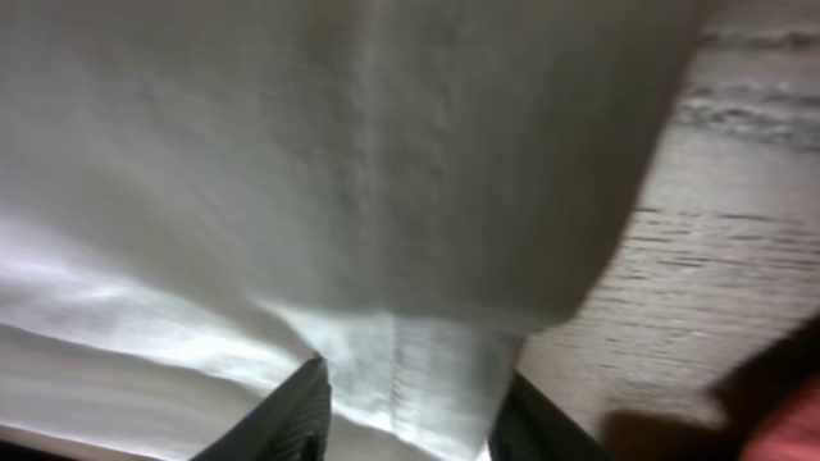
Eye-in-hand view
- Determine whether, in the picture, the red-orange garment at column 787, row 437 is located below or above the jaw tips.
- below
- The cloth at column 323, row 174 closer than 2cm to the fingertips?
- no
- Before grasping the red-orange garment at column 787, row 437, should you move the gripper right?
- yes
